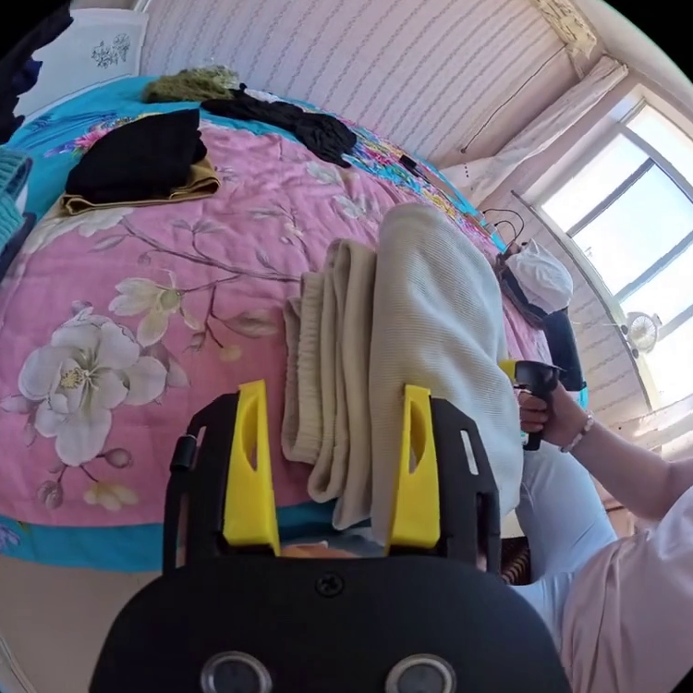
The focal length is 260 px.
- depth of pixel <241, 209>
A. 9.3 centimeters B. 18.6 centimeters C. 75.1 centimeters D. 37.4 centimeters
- D
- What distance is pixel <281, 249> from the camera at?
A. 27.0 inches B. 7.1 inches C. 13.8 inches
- C
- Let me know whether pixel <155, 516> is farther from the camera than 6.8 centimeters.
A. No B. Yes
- B
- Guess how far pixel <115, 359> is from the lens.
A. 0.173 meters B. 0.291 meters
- A
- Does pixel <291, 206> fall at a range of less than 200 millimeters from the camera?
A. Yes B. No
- B
